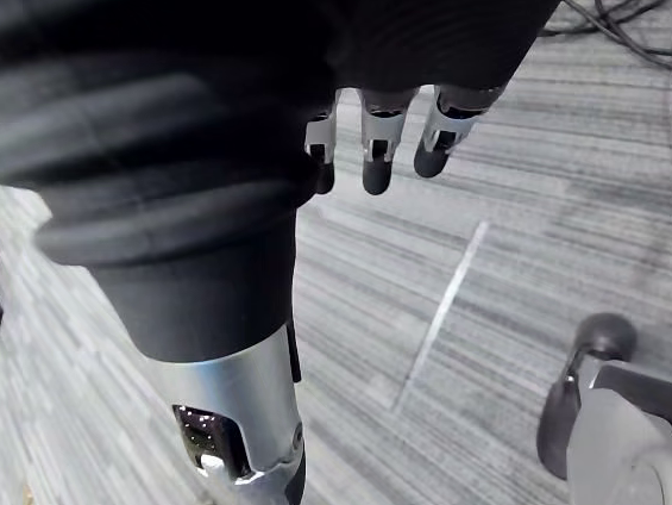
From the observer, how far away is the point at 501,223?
0.53m

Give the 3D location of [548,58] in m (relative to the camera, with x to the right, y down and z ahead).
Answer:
(0.291, -0.265, 0.522)

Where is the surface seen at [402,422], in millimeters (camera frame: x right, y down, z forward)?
(103, 263, 554)

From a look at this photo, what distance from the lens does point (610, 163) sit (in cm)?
46.5

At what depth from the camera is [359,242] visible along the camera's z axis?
0.65 m

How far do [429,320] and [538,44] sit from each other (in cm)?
42.0

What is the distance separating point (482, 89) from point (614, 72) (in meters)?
0.52

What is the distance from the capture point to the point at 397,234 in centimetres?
61.1

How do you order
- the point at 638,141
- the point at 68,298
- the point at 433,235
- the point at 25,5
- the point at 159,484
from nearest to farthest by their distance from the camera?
the point at 25,5 → the point at 638,141 → the point at 433,235 → the point at 159,484 → the point at 68,298

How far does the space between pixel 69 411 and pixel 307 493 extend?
3.433ft

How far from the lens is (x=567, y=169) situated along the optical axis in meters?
0.49

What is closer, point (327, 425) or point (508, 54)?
point (508, 54)

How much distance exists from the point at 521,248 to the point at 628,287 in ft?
0.40

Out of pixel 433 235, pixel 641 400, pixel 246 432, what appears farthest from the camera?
pixel 433 235

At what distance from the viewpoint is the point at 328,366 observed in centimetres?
64.3

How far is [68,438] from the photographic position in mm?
1158

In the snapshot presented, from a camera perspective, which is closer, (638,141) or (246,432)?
(246,432)

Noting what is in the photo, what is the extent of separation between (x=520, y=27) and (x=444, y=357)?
1.709ft

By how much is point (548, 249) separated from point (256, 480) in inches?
20.28

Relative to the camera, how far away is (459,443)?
19.89 inches

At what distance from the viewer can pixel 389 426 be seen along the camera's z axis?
0.56 metres

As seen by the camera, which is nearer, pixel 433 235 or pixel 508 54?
pixel 508 54

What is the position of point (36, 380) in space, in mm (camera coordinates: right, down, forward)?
(-1217, 519, 1376)
